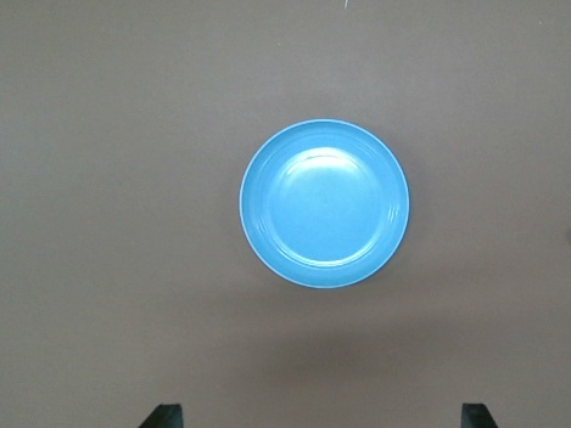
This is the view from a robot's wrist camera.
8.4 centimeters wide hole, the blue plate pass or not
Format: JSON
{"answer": false}
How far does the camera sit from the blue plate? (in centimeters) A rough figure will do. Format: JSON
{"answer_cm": 57}
